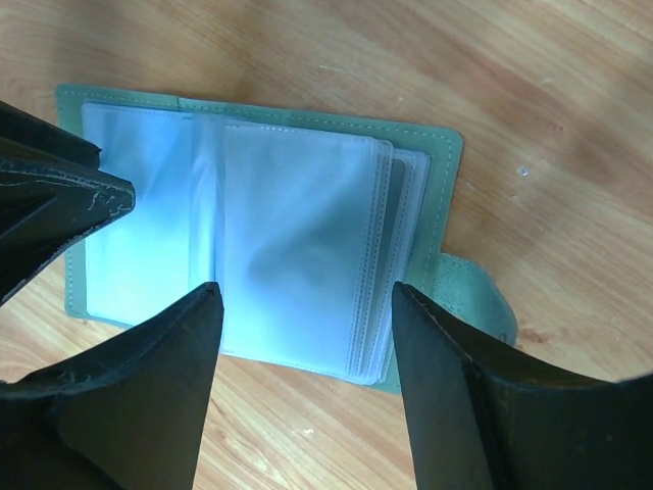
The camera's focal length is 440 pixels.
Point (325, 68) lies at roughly 0.15 meters from the camera.
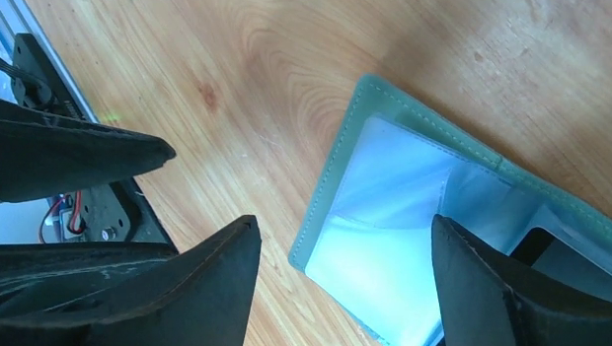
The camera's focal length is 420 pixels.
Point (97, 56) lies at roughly 0.31 meters from the camera.
